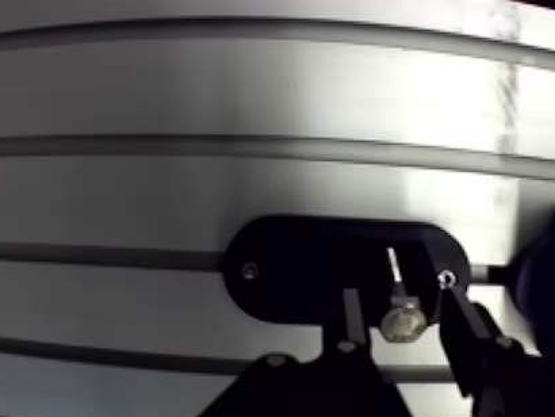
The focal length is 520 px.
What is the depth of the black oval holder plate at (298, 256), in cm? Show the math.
Physical size ≈ 10.4 cm
Edges: (222, 266), (468, 278)
Size in the image = √((468 − 222)² + (278 − 266)²) = 246 px
Depth = focal length × physical size ÷ size in the image = 520 × 10.4 ÷ 246 = 22.0 cm
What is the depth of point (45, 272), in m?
0.221
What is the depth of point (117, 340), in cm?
23.0
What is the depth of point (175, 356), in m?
0.237
